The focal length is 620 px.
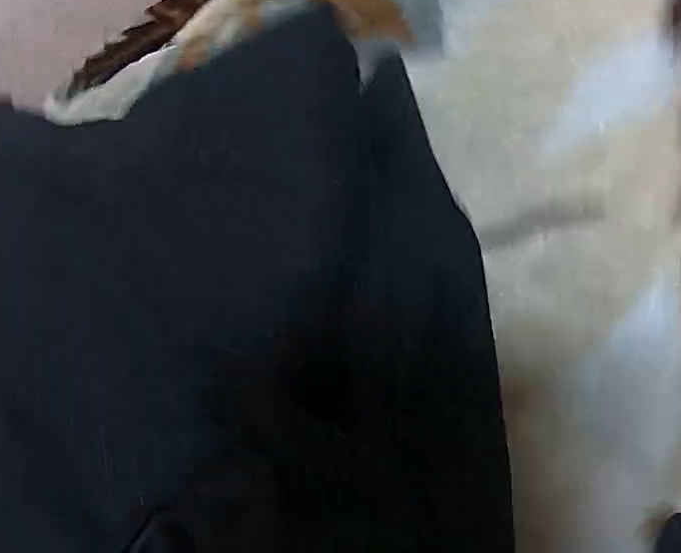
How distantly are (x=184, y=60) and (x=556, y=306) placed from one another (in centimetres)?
21.7

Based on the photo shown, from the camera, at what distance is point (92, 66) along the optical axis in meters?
0.32

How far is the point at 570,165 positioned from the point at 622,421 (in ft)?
0.23

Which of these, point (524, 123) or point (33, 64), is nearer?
point (524, 123)

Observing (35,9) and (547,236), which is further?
(35,9)

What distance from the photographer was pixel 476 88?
179 millimetres

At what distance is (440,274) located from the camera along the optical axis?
0.457ft

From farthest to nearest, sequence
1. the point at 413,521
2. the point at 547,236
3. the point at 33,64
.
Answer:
the point at 33,64, the point at 547,236, the point at 413,521

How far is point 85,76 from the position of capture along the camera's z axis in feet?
1.05

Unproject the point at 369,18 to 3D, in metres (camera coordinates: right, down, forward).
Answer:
(0.009, -0.099, 0.221)

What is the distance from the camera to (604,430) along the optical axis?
0.349 ft

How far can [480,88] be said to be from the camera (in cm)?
17.8

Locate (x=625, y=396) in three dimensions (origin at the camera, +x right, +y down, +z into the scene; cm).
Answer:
(5.5, 2.3, 10.8)

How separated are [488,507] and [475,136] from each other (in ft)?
0.34

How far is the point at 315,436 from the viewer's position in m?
0.12

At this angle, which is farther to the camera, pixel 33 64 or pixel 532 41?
pixel 33 64

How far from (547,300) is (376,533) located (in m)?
0.06

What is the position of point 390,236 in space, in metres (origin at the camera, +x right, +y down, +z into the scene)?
(0.012, -0.010, 0.148)

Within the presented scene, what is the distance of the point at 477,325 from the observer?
130mm

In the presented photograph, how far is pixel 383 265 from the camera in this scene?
142 mm

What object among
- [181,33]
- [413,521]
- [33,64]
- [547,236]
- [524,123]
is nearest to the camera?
[413,521]

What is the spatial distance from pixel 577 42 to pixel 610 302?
9.6cm
